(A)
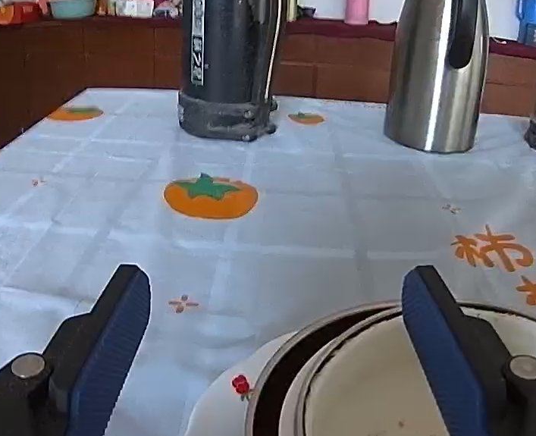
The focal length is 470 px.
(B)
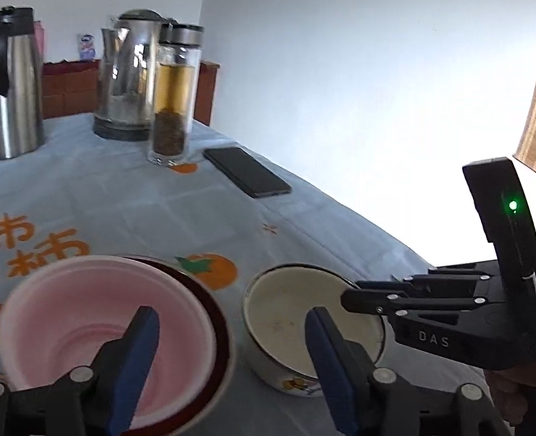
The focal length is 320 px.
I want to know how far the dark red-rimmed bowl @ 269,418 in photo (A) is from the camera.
13.6 centimeters.
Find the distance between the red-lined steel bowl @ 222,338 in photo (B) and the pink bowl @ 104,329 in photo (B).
8.7 centimeters.
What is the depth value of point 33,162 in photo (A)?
48.1 centimeters.
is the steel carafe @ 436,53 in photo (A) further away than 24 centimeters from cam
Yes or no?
Yes.
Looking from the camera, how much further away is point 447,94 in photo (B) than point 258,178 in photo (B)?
72.3 centimeters.
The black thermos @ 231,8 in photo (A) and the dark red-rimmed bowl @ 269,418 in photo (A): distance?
47.2 centimeters.
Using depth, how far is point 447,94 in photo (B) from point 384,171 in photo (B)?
52.4 centimeters.
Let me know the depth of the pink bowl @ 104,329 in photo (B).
18.0 centimeters.
